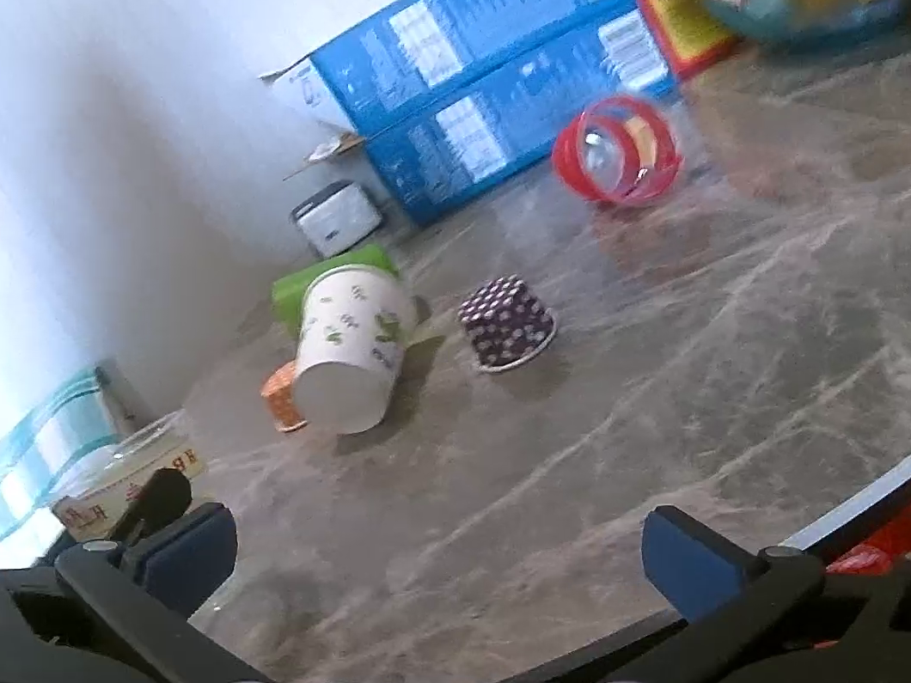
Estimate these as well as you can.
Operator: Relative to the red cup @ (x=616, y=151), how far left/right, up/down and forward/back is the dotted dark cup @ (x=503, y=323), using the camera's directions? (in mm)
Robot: left by 79, down by 112, back by 58
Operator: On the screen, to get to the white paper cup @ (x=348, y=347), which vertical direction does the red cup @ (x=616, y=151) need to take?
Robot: down
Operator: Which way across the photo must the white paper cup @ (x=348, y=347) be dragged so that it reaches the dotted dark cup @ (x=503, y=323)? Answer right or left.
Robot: right
